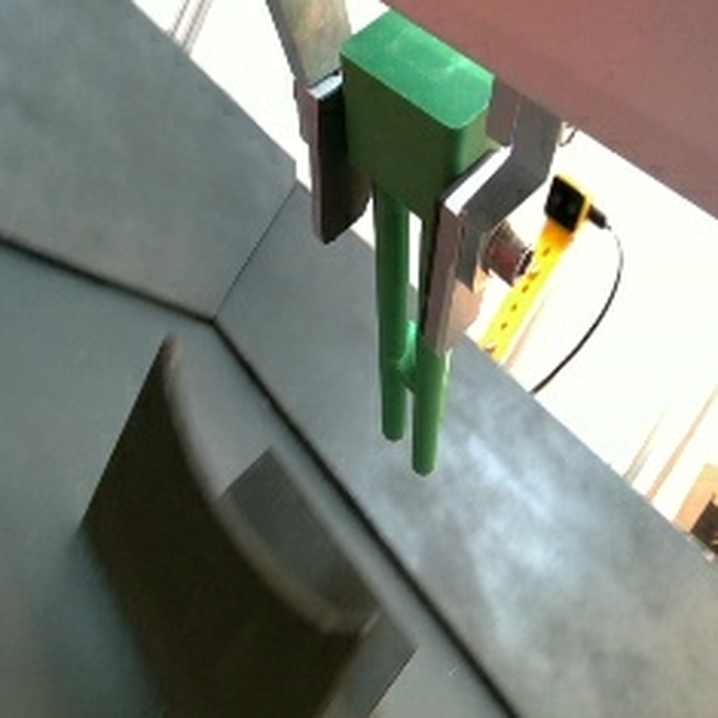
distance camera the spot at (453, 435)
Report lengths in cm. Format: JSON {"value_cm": 43.7}
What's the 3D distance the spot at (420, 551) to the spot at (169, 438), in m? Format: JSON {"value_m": 0.241}
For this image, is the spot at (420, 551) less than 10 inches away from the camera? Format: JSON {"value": false}
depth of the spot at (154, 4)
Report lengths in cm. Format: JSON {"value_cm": 90.4}
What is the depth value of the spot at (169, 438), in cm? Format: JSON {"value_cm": 18.6}
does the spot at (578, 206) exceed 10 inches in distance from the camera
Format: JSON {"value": true}
